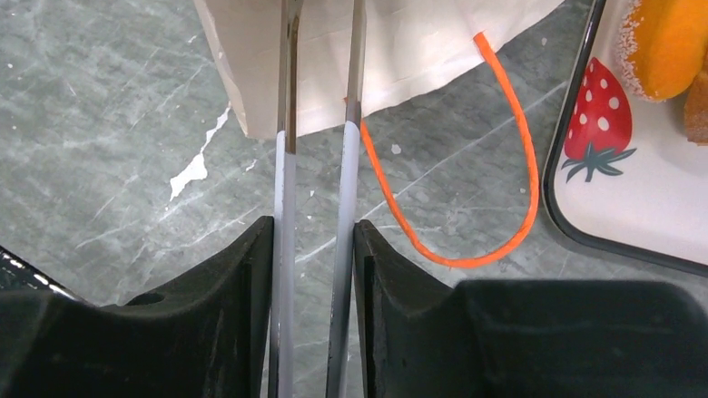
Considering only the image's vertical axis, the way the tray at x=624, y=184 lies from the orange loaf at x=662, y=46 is down.
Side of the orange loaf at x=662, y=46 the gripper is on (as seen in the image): left
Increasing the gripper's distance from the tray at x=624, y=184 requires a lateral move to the left.
